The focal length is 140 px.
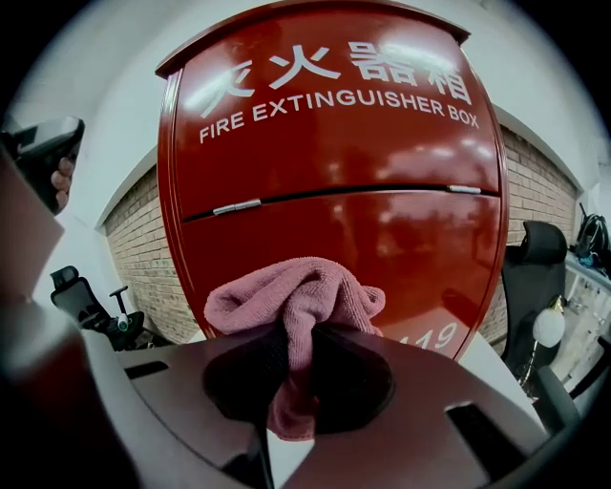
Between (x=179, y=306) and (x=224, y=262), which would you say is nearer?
(x=224, y=262)

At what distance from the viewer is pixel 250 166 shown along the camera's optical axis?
81 mm

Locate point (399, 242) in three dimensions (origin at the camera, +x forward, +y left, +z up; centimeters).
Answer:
(8.3, -6.1, 0.4)

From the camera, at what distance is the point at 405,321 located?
0.10 m

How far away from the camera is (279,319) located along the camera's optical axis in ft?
0.29

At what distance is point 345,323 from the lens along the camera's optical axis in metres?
0.09

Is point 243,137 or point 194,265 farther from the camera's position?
point 194,265

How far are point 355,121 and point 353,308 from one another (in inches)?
4.56

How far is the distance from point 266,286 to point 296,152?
3.29 inches

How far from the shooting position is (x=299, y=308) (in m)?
0.09

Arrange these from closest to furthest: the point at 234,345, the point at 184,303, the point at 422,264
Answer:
the point at 234,345, the point at 422,264, the point at 184,303

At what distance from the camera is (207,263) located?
10.3 centimetres

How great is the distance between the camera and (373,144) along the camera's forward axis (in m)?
0.07

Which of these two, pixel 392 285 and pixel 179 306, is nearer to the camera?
pixel 392 285

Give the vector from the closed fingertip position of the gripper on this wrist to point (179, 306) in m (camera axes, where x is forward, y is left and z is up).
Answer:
(0.607, 0.791, -0.317)

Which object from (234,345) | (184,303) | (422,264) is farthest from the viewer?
(184,303)

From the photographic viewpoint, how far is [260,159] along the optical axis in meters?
0.08

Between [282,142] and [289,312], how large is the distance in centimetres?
10.4

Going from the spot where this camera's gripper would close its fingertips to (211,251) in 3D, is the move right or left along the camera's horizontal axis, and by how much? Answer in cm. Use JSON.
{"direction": "left", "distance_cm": 6.4}

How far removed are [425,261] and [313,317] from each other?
8.6 centimetres

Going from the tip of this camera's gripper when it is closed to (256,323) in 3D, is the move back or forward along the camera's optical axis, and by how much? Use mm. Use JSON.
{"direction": "back", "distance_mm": 26}

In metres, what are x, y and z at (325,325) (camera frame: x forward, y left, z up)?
(0.090, -0.014, -0.052)

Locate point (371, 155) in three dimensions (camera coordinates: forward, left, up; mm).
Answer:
(71, -39, 54)

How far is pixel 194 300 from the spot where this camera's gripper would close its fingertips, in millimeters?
98

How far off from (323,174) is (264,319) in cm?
9.4

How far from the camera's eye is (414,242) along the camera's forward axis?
81 mm

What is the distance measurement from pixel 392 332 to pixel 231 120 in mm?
202
